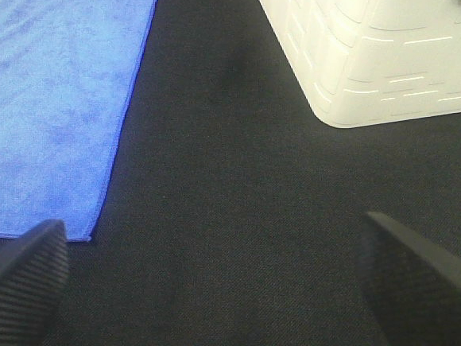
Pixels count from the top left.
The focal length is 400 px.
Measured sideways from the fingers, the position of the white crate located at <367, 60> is 14.4 cm to the right.
